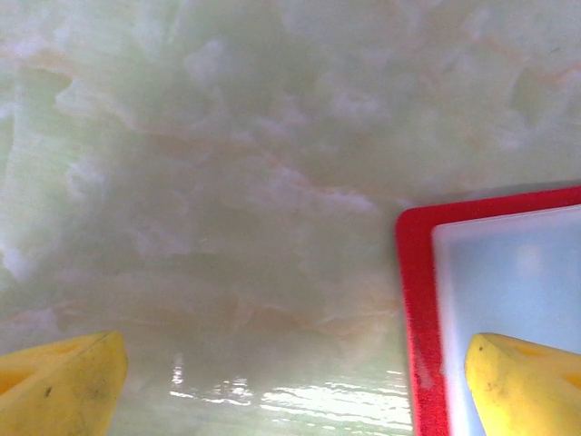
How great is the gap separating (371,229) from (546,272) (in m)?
0.065

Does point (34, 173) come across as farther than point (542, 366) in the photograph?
Yes

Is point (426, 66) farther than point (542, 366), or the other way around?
point (426, 66)

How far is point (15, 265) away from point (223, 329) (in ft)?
0.220

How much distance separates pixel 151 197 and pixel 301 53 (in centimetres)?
6.7

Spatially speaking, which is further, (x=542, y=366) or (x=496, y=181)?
(x=496, y=181)

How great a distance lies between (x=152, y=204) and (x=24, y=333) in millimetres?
56

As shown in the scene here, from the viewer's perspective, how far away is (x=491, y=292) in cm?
12.3

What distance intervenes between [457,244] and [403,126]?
44 millimetres

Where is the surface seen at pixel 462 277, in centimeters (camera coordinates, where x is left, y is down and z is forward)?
(-5.9, 2.1, 12.2)

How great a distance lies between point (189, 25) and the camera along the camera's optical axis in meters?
0.113

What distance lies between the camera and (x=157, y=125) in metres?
0.112

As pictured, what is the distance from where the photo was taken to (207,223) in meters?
0.114

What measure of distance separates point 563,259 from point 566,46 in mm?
75

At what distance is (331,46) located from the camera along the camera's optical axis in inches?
4.60

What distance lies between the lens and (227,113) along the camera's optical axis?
11.4 cm

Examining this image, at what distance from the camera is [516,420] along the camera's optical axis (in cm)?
7.3

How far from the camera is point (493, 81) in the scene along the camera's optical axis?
0.400ft

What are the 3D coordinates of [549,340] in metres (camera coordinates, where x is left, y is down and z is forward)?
(-0.092, 0.043, 0.125)

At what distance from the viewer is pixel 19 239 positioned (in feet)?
0.358

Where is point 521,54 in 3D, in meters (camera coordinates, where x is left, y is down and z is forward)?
(-0.080, -0.057, 0.123)
